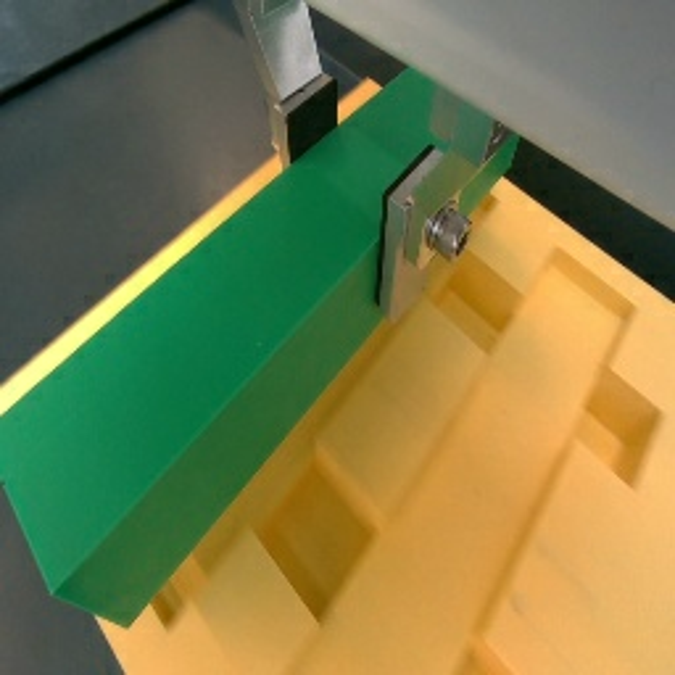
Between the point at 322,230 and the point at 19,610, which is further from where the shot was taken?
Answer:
The point at 19,610 is the more distant one.
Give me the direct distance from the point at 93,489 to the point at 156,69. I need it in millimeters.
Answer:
Best guess: 326 millimetres.
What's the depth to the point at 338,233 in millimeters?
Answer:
119 millimetres or so.
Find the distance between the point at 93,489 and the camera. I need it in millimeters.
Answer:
The depth is 88 millimetres.
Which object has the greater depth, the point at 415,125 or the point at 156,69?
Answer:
The point at 156,69.
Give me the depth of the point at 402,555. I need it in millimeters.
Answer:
Its depth is about 147 millimetres.
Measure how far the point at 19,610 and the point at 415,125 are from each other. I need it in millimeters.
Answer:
Estimated: 216 millimetres.
